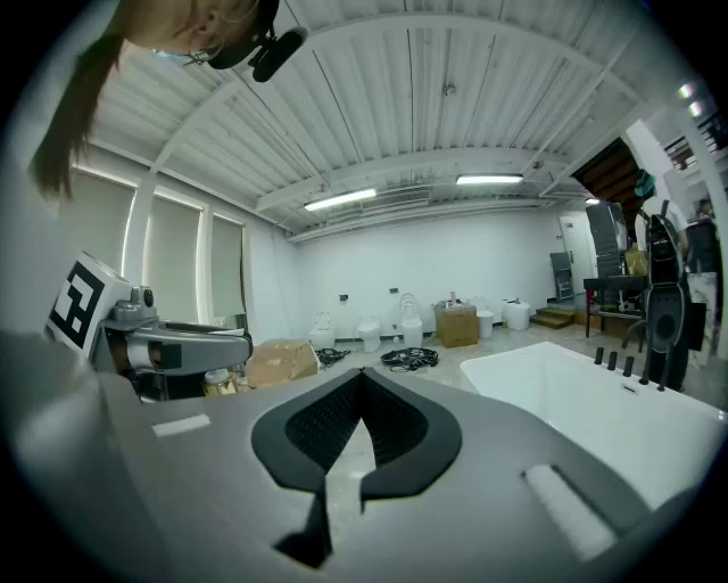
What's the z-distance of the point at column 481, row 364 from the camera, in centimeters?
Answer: Around 92.0 centimeters
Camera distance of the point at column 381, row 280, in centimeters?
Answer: Around 357.7 centimeters
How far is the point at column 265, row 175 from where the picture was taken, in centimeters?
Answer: Around 201.8 centimeters
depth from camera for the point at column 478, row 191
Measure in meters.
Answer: Around 2.941 meters
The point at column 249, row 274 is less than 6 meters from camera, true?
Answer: Yes
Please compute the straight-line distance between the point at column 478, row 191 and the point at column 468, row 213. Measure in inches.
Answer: Around 20.0 inches
